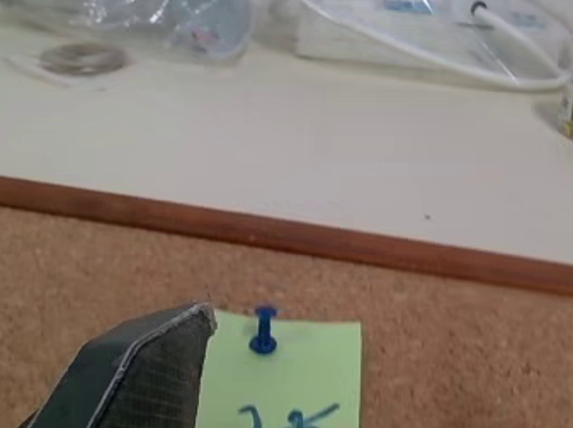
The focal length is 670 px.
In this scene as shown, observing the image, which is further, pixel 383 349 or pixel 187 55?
pixel 187 55

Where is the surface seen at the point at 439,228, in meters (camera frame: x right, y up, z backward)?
(0.060, -0.006, -0.255)

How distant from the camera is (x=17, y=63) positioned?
0.395m

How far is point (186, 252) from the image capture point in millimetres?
221

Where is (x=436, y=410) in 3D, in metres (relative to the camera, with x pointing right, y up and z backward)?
(0.038, -0.050, -0.163)

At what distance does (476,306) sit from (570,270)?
0.136 ft

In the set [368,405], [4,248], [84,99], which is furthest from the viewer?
[84,99]

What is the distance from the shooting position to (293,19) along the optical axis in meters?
0.441

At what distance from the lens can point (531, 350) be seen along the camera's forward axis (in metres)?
0.186

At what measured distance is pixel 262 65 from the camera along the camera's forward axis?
0.429 m

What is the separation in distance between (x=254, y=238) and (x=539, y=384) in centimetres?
10.4

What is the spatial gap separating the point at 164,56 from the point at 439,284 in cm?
27.4

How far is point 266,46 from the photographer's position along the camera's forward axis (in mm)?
453

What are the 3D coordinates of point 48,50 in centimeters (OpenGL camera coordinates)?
(-14.2, 9.8, -42.1)

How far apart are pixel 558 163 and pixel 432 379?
7.72 inches

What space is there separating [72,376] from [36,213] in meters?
0.175

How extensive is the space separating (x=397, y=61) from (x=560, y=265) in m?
0.242

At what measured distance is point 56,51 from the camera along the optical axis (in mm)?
419

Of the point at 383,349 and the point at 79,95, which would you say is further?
the point at 79,95

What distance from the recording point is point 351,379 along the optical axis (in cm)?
17.1

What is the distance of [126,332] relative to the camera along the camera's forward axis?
0.085 m

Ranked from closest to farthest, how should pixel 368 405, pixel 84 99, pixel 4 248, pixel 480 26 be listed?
pixel 368 405 < pixel 4 248 < pixel 84 99 < pixel 480 26
